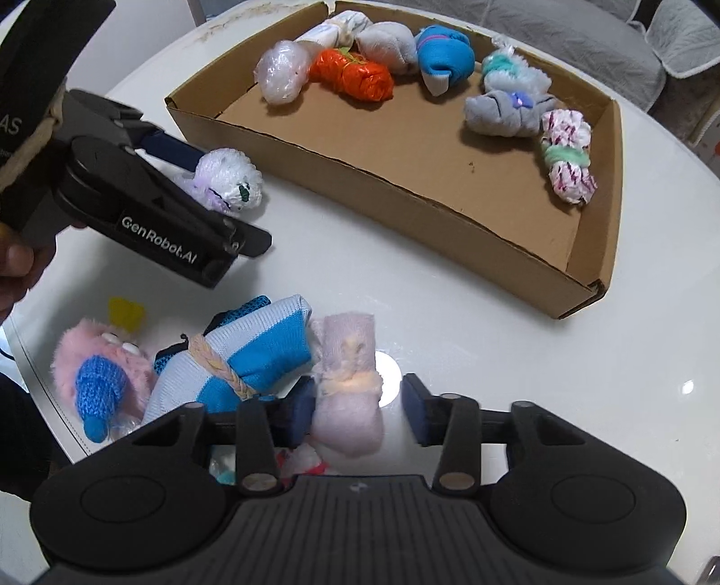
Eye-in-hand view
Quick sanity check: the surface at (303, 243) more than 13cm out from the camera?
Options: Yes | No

Yes

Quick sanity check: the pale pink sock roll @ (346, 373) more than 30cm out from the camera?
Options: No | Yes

No

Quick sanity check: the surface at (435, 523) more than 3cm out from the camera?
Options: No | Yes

Yes

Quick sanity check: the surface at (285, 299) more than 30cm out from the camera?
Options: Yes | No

No

